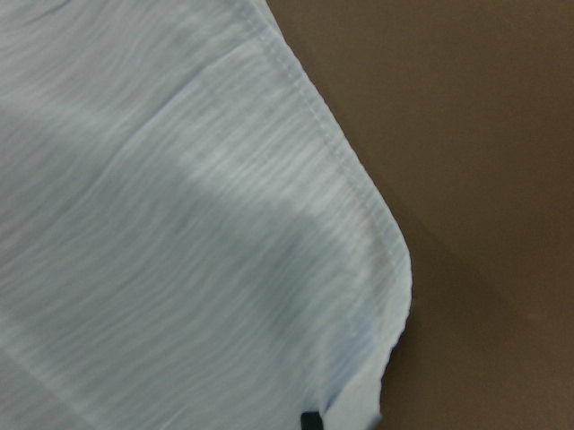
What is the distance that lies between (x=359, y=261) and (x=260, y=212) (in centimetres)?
4.0

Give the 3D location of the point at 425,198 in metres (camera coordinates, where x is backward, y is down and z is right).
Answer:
(-0.156, -0.006, 0.052)

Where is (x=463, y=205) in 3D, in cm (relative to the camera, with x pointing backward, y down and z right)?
(-15.6, -0.3, 6.6)

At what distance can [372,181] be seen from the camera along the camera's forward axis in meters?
0.157

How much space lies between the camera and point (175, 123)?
0.157 m

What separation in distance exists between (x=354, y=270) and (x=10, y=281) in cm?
12.8

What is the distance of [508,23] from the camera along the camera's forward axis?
16.2 cm

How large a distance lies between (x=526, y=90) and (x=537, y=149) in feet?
0.077

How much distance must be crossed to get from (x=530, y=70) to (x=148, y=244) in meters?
0.161

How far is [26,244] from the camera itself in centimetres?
15.4

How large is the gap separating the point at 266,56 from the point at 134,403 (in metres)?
0.139

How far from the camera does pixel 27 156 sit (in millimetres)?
156

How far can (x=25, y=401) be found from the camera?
0.491ft

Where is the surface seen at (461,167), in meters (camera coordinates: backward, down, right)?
(-0.157, -0.017, 0.066)

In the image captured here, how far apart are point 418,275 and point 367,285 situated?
2.0cm

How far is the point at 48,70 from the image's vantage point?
16.0cm

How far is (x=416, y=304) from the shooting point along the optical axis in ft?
0.503

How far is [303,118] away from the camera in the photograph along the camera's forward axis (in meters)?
0.160
